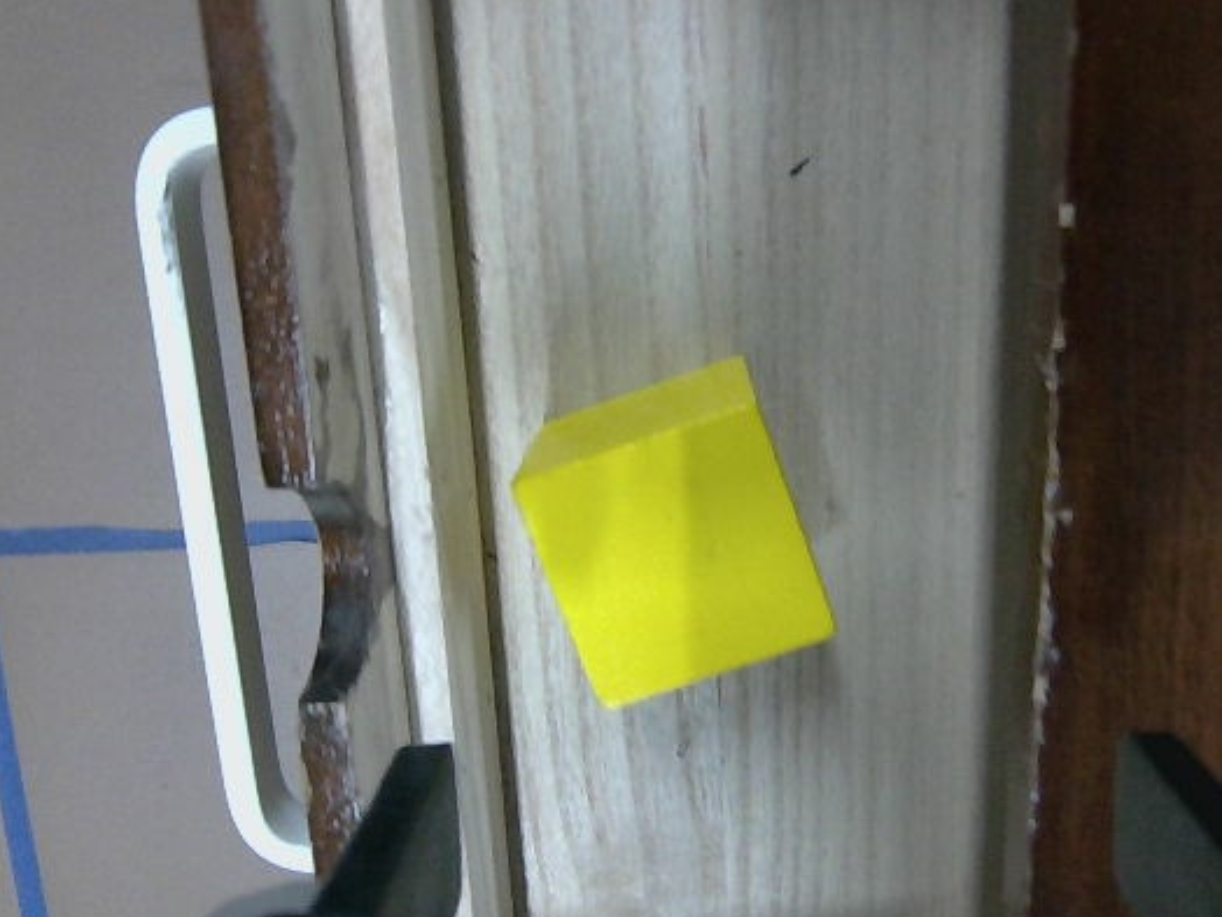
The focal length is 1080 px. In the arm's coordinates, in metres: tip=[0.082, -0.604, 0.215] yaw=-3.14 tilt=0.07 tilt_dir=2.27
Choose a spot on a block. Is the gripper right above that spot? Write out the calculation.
Block: at (651, 493)
Where the gripper would land: (752, 633)
Error right in the picture ≈ -0.019 m
Error up in the picture ≈ 0.028 m
Picture right, in the arm's axes = (cos(yaw), sin(yaw)) = (cos(-3.14), sin(-3.14)) = (-1.000, -0.002)
Picture up, in the arm's axes = (-sin(yaw), cos(yaw)) = (0.002, -1.000)
Move = error right * picture right + error up * picture up = -0.019 * (-1.000, -0.002) + 0.028 * (0.002, -1.000) = (0.019, -0.028) m
Target = tip + move = (0.082, -0.604) + (0.019, -0.028) = (0.101, -0.632) m
Length of the move = sqrt(0.019^2 + (-0.028)^2) = 0.034 m
Lined up (within 0.02 m)? 0.034 >= 0.02, so no
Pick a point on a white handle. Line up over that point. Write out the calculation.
White handle: at (180, 150)
Where the gripper would land: (752, 633)
Error right in the picture ≈ -0.106 m
Error up in the picture ≈ 0.093 m
Picture right, in the arm's axes = (cos(yaw), sin(yaw)) = (cos(-3.14), sin(-3.14)) = (-1.000, -0.002)
Picture up, in the arm's axes = (-sin(yaw), cos(yaw)) = (0.002, -1.000)
Move = error right * picture right + error up * picture up = -0.106 * (-1.000, -0.002) + 0.093 * (0.002, -1.000) = (0.106, -0.093) m
Target = tip + move = (0.082, -0.604) + (0.106, -0.093) = (0.188, -0.697) m
Length of the move = sqrt(0.106^2 + (-0.093)^2) = 0.141 m
Lined up to begin with (within 0.02 m)? 0.141 >= 0.02, so no
